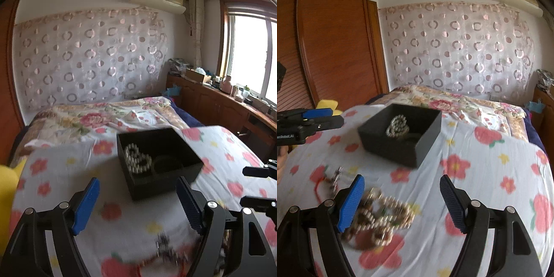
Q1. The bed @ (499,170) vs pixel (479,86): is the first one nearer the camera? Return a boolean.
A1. true

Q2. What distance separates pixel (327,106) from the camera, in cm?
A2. ~57.2 cm

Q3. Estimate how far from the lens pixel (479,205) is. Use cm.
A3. ~7.2 cm

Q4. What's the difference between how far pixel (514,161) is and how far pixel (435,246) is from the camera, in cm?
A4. ~9.6 cm

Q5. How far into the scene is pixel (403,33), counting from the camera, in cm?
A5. ~156.1 cm

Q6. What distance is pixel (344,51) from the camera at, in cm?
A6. ~76.2 cm

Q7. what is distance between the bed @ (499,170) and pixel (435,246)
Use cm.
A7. ~17.2 cm

